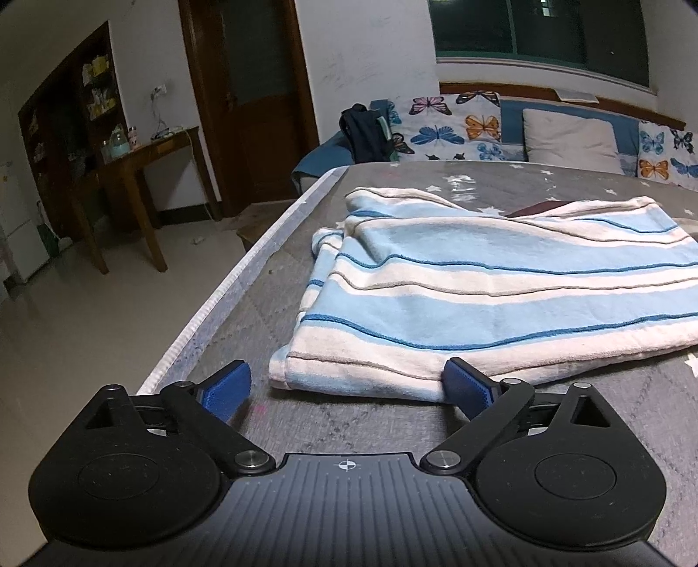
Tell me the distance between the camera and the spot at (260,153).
~2.35 m
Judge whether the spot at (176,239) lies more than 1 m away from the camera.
yes
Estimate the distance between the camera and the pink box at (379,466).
I'd need a view that shows the pink box, and this one doesn't.
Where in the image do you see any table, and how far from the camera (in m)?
(393,436), 0.14 m
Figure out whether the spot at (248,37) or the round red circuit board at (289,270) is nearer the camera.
I can't spot any round red circuit board.
